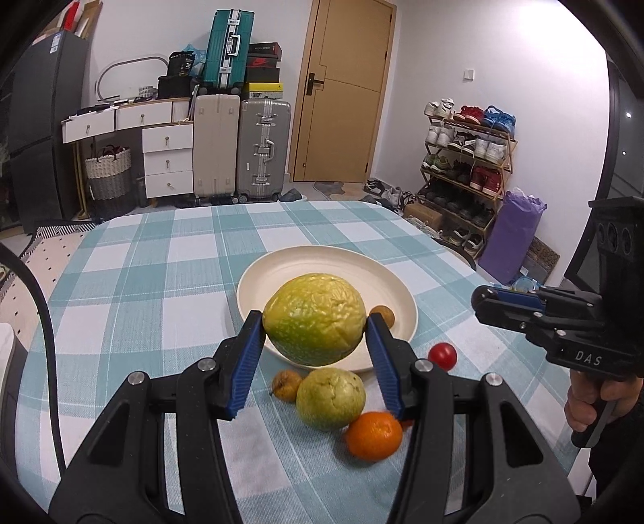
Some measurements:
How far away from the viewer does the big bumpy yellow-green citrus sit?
~10.4 centimetres

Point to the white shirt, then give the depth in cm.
I don't see any white shirt in this image.

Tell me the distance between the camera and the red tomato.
~22.2 centimetres

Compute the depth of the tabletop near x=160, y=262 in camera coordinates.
~32.6 centimetres

